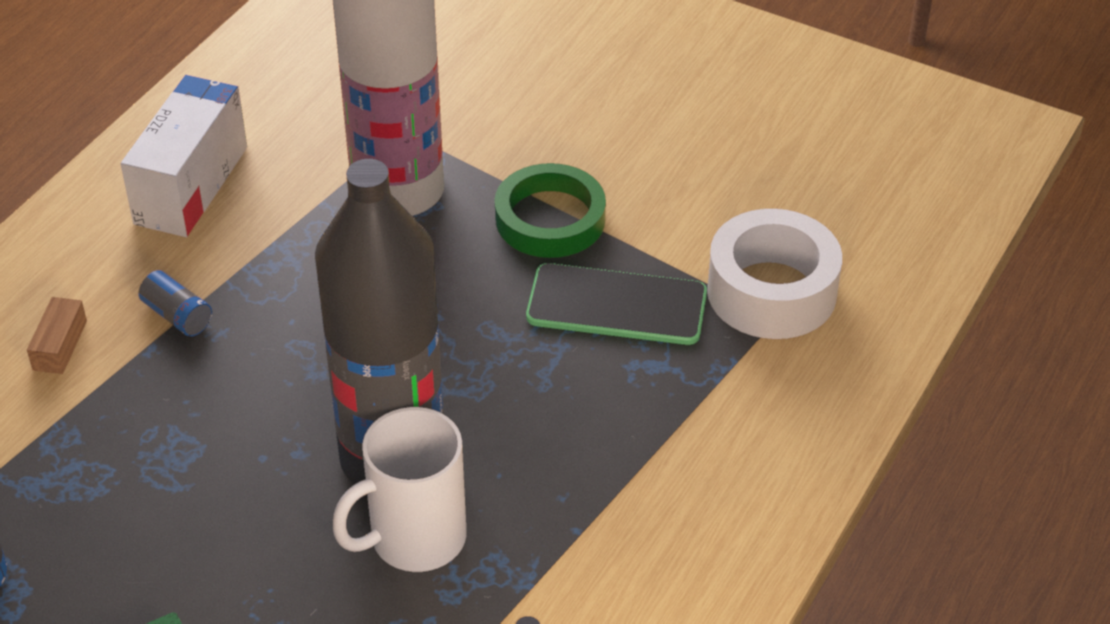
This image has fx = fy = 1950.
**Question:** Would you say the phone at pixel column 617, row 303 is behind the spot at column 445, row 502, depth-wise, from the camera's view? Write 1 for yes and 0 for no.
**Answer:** 1

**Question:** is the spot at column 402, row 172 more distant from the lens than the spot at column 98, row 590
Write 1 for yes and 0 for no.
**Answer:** 1

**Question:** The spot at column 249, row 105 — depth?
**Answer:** About 6.3ft

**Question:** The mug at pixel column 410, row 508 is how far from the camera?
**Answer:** About 4.8ft

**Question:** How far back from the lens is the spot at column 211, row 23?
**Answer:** About 10.7ft

